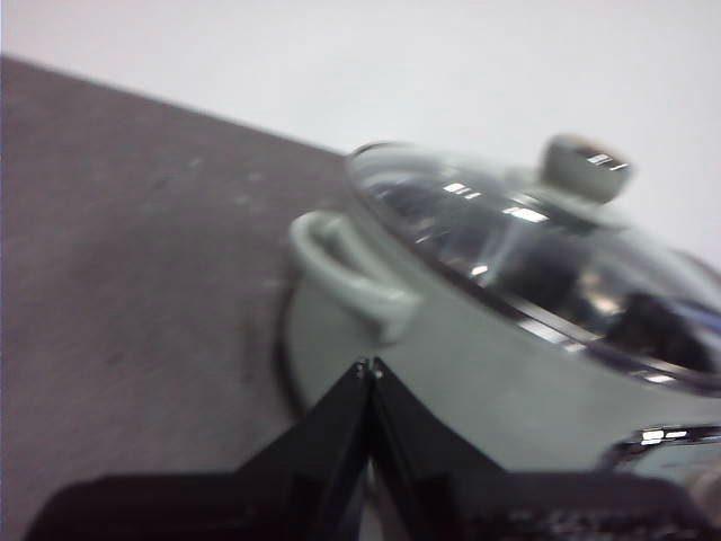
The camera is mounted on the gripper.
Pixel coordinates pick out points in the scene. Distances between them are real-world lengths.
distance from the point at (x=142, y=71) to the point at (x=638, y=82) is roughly seventy-seven centimetres
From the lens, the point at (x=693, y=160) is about ninety-seven centimetres away.
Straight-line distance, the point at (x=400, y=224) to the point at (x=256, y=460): fifteen centimetres.
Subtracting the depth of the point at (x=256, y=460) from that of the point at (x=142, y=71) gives sixty-one centimetres.
